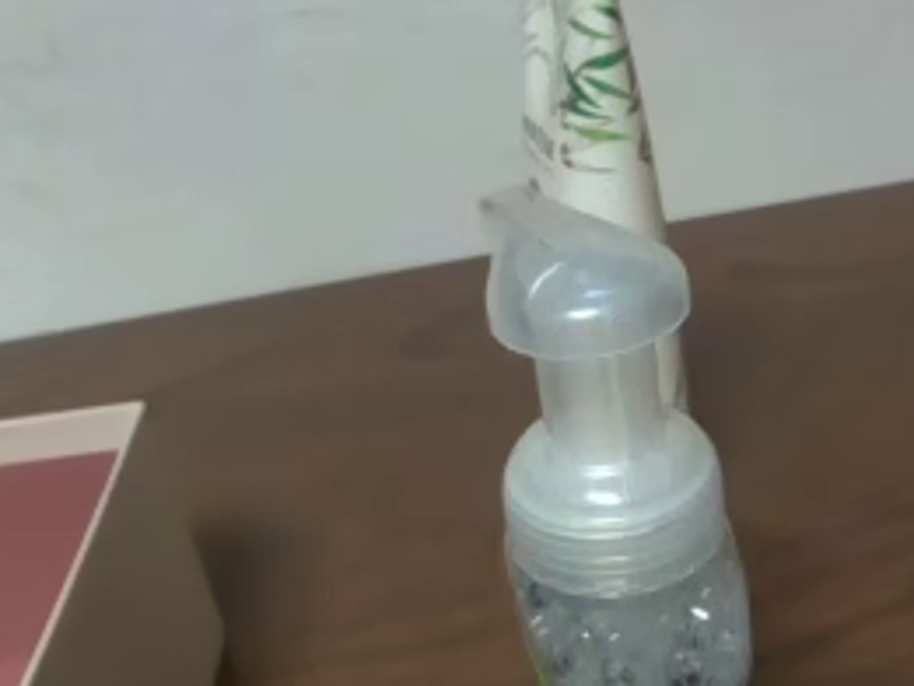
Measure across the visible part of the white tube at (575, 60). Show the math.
Actual size ≈ 2.9 cm
Edges: (525, 71), (631, 50)
Size in the image = √((631 − 525)² + (71 − 50)²) = 108 px
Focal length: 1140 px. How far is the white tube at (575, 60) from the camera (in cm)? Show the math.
Depth = focal length × actual size ÷ size in the image = 1140 × 2.9 ÷ 108 = 30.6 cm
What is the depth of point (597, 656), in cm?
20.2
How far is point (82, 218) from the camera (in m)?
0.57
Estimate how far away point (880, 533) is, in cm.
38.1
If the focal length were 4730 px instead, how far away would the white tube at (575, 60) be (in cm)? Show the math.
Depth = focal length × actual size ÷ size in the image = 4730 × 2.9 ÷ 108 = 127.0 cm
